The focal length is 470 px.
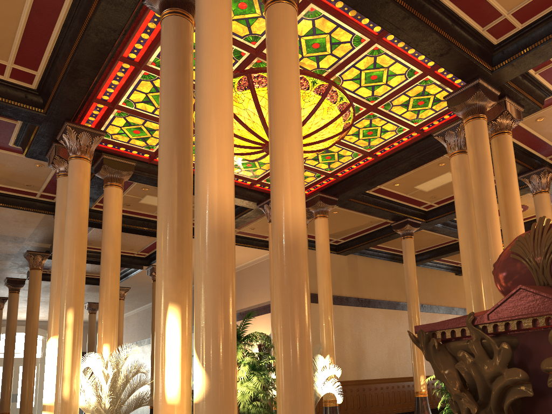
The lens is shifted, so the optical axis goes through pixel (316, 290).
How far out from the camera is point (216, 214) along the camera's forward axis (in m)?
3.97

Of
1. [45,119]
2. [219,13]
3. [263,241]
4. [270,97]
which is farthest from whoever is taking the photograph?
[263,241]

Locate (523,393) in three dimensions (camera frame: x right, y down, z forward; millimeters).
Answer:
(342, 166, 755)

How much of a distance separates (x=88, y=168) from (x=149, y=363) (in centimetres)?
1980

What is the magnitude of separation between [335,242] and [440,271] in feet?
22.5

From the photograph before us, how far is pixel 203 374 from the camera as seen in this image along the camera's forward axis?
372 cm

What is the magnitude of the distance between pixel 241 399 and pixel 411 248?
33.3ft

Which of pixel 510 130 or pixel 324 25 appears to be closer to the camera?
pixel 324 25

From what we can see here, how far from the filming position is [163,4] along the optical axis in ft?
16.8

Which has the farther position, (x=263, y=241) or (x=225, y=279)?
(x=263, y=241)

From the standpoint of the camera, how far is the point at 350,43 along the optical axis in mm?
6879

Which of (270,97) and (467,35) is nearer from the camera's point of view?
(270,97)

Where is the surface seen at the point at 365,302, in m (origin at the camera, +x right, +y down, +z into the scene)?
(2.01, 0.46, 17.72)

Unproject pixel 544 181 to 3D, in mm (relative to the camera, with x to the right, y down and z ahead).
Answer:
(5337, -2516, 10860)

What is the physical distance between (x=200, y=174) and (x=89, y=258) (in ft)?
44.9

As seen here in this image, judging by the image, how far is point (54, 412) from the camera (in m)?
7.26

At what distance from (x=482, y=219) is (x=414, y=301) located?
251 inches

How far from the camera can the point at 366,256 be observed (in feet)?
58.4

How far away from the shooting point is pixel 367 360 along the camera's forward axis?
17.2 m

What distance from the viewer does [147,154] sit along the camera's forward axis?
9747 millimetres

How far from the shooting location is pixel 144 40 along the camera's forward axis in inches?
258

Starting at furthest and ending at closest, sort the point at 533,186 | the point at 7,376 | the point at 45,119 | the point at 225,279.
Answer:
the point at 7,376 → the point at 533,186 → the point at 45,119 → the point at 225,279

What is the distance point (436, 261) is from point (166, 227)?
1719 centimetres
